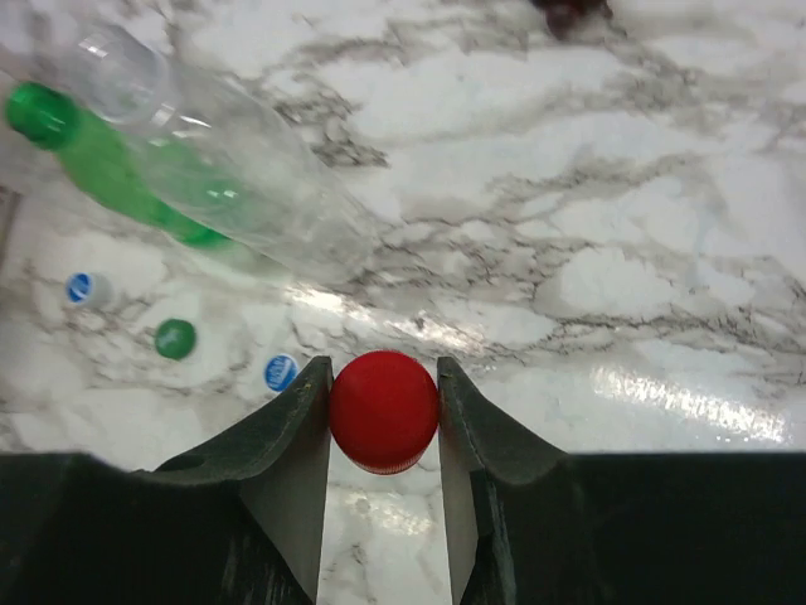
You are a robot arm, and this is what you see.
### Someone meant to say 'the left one' of the green bottle at (91,150) and the red cap at (384,402), as the camera sees them, but said 'the right one' by mistake. Which did they intend, the green bottle at (91,150) or the red cap at (384,402)?
the green bottle

### Making a collage where they overlap and the real depth order is kept, which of the red cap at (384,402) or the green cap at (174,339) goes behind?
the green cap

### For a person standing opposite the camera and facing it, which side of the green cap at (174,339) is the red cap at (384,402) on from their point of view, left or right?
left

### A robot reported the green bottle at (91,150) as the more distant object compared with the red cap at (384,402). Was that report accurate?
yes

### Starting from the centre of the picture, which direction leads away from the green bottle at (91,150), left or right?
right

